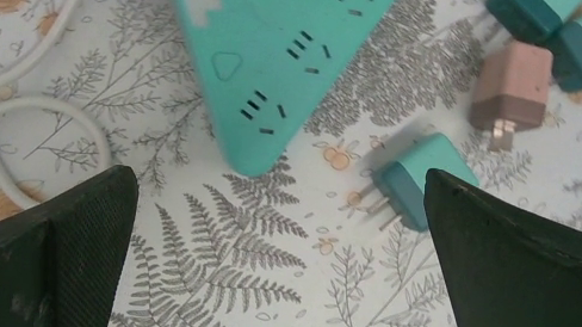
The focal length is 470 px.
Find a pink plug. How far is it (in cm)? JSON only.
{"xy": [513, 81], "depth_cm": 25.7}
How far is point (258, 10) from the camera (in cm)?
25.2
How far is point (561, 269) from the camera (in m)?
0.07
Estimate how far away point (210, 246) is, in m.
0.28
